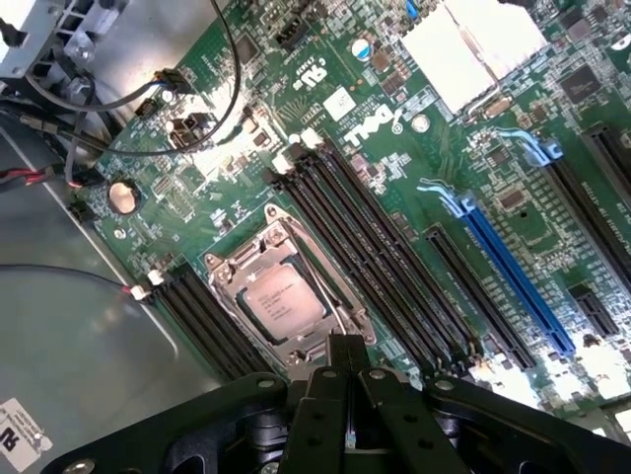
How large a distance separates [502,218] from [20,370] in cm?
25.5

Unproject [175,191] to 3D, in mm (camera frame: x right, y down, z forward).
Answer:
(-87, -32, 243)

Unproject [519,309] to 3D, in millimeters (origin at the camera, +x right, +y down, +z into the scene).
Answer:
(108, 36, 204)

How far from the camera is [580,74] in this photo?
0.165 m

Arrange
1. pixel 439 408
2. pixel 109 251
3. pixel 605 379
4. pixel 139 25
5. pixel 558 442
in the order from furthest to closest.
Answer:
pixel 109 251 → pixel 139 25 → pixel 605 379 → pixel 439 408 → pixel 558 442

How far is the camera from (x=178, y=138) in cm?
21.6

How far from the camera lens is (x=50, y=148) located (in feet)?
0.899

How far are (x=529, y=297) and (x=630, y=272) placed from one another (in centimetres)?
4.4

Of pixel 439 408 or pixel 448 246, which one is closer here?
pixel 439 408

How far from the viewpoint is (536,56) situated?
168mm

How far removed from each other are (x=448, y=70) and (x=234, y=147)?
119 millimetres

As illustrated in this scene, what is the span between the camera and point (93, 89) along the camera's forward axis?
24.9cm

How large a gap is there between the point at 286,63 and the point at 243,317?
0.508 ft

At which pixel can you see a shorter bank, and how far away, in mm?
[201, 315], 264 mm

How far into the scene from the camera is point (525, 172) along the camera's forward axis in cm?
18.3

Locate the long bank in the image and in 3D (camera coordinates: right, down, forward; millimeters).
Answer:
(384, 267), at (38, 14, 216)

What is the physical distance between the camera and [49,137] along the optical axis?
10.84 inches

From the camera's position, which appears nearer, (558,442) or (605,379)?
(558,442)

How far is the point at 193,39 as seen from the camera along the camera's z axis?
222 mm
